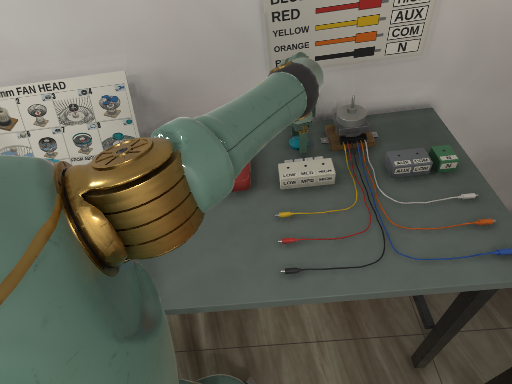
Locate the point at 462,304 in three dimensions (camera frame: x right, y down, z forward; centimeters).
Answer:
(53.4, 29.1, 82.6)

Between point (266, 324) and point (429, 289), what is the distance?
3.015ft

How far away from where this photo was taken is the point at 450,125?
1.056 meters

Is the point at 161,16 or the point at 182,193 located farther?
the point at 161,16

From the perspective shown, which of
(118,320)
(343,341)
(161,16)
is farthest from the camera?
(343,341)

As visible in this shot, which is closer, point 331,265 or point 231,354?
point 331,265

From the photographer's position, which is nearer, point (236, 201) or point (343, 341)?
point (236, 201)

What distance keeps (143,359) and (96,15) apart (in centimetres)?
81.7

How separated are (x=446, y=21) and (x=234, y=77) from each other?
0.567m

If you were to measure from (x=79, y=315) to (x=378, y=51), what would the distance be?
91.2 centimetres

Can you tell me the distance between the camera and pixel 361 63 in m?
0.892

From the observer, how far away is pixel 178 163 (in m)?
0.299

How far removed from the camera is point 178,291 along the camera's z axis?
67.1 centimetres

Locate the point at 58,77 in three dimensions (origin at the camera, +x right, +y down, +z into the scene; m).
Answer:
(-0.554, -0.321, 0.896)

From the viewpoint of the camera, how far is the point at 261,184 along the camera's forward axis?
85.4 cm

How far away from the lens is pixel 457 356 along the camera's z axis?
4.013 ft

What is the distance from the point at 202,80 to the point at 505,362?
1.470 m

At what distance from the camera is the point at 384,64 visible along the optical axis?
2.940 ft

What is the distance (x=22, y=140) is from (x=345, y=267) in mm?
910

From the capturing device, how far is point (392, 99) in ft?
3.209

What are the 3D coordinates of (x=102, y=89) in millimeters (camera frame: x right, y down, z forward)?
(-401, -268, 835)

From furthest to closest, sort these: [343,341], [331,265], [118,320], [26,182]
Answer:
[343,341] → [331,265] → [118,320] → [26,182]

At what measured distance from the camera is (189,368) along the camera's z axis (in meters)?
1.312
